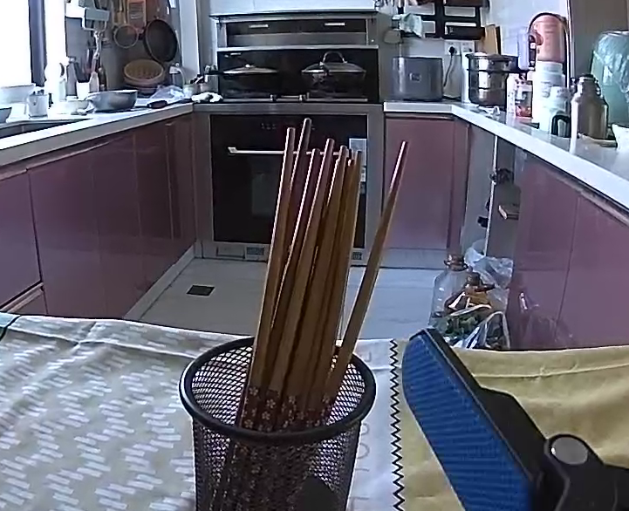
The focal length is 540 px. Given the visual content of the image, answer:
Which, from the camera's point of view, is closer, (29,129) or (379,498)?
(379,498)

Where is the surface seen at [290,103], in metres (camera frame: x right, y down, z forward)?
(-0.096, -0.698, 2.410)

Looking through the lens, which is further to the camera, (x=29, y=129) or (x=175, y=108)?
(x=175, y=108)

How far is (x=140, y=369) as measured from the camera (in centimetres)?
41.1

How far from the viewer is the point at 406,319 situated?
2.128 m

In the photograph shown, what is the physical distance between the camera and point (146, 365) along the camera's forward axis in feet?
1.369

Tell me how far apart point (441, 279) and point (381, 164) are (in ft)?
2.618

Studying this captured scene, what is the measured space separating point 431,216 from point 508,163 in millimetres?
831

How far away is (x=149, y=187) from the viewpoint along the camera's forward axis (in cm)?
204.9

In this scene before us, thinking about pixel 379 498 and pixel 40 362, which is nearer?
pixel 379 498

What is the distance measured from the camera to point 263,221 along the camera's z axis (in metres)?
2.629

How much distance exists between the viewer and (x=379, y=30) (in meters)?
2.740

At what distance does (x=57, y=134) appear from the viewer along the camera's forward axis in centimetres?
129.9

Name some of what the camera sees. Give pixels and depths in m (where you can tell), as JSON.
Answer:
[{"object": "black mesh holder", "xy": [280, 461]}, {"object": "patterned tablecloth", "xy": [49, 505], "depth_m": 0.260}, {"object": "yellow cloth", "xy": [616, 391], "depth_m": 0.376}]

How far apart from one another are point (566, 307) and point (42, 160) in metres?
1.300

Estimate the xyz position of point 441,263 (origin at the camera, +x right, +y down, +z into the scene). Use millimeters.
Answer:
(635, 50, 2613)

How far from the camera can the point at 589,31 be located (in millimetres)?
1590

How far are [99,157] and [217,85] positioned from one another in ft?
3.964
